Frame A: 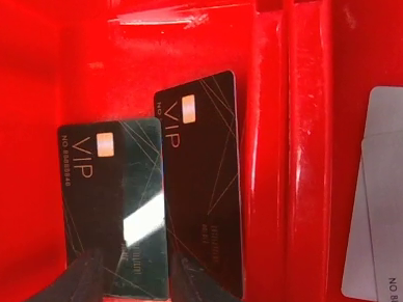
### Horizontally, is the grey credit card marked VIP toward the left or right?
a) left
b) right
a) left

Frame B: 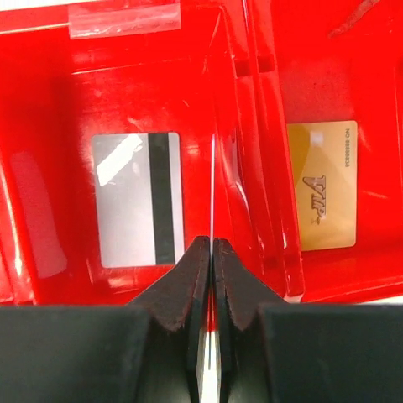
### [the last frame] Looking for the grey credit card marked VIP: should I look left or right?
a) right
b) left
b) left

